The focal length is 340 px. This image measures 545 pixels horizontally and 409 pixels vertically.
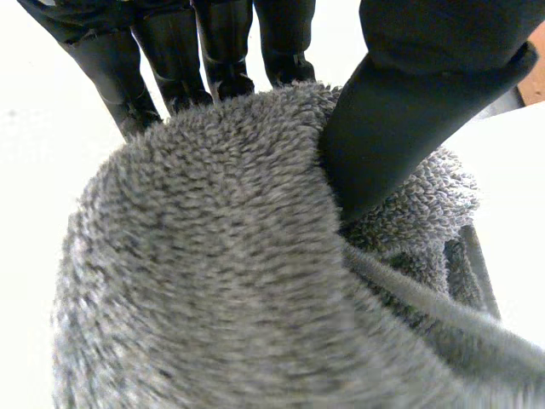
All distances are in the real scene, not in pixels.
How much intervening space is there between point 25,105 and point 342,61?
685mm

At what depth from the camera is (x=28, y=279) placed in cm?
52.8

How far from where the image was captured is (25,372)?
1.701 ft

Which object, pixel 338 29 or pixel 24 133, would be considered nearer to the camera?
pixel 24 133

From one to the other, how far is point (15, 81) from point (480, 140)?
863 mm

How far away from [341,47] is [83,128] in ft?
2.066

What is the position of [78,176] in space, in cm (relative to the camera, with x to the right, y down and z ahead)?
(-33.4, -5.2, 56.9)

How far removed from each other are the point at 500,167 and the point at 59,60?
779mm

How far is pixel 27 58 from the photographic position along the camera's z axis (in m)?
0.549

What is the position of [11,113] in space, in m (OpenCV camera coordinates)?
(-0.422, -0.151, 0.534)

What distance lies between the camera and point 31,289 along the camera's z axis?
52.9 cm

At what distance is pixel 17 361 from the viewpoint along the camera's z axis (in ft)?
1.690

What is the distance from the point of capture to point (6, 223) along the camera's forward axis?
0.521 metres

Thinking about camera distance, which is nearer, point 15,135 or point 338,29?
point 15,135

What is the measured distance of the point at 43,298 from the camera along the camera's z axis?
1.759 feet

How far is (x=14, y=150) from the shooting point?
531mm
